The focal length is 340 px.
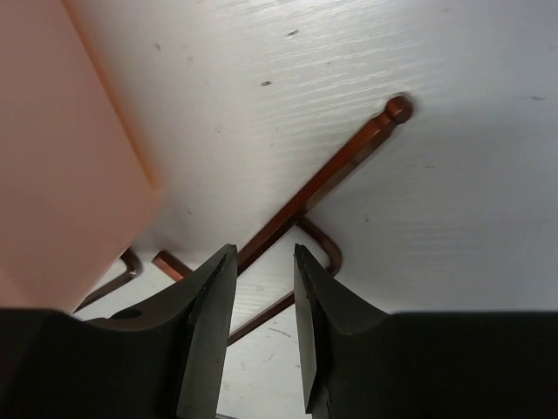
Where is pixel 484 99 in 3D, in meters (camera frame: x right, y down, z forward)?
(0.070, -0.039, 0.115)

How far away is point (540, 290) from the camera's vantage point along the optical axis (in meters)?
0.146

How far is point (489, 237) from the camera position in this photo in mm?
141

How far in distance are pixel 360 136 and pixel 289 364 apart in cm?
18.4

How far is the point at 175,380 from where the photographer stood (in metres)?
0.066

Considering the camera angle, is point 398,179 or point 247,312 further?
point 247,312

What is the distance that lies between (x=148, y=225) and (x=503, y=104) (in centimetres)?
19.3

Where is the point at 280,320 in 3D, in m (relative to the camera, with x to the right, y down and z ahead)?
(0.001, 0.069, 0.223)

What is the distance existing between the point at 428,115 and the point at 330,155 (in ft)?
0.135

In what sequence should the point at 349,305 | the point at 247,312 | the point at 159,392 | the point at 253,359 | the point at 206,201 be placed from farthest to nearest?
the point at 253,359, the point at 247,312, the point at 206,201, the point at 349,305, the point at 159,392

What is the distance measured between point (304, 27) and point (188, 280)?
9.6cm

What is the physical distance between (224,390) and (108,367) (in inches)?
11.91

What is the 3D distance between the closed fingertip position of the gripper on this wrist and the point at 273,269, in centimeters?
5.0

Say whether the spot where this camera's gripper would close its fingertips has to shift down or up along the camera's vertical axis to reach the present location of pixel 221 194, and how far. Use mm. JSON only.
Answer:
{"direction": "up", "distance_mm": 27}

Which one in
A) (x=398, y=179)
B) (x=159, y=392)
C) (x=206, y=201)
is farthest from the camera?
(x=206, y=201)

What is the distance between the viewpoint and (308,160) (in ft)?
0.496

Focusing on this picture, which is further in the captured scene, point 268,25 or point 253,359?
point 253,359

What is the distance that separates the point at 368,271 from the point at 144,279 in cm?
16.8

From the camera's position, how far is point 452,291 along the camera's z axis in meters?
0.163

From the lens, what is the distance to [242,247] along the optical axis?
19.7 cm

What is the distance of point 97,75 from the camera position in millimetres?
156

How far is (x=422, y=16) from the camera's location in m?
0.108

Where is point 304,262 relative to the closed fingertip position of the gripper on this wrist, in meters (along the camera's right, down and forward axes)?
(0.015, 0.000, -0.029)

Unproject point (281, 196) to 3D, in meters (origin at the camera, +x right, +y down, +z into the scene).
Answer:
(0.001, -0.009, 0.167)

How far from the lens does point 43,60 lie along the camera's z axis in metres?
0.131

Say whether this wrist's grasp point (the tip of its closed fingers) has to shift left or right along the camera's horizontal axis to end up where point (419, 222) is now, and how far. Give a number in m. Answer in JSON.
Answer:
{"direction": "right", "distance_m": 0.068}
